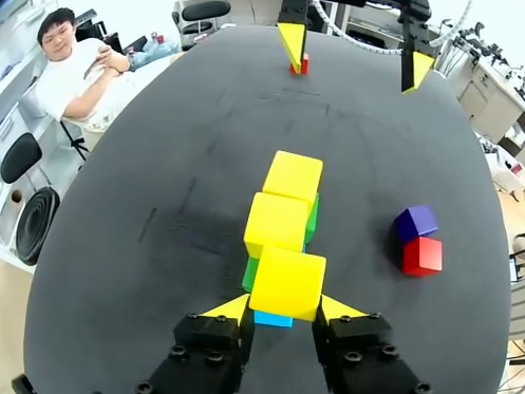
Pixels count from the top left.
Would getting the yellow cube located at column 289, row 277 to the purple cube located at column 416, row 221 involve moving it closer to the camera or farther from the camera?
Farther
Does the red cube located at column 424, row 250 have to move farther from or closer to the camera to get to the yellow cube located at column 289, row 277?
Closer
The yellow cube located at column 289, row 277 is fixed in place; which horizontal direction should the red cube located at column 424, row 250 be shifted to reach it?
Left
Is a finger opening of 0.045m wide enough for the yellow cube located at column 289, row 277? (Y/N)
Y
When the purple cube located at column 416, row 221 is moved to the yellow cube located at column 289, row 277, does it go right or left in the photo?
Left
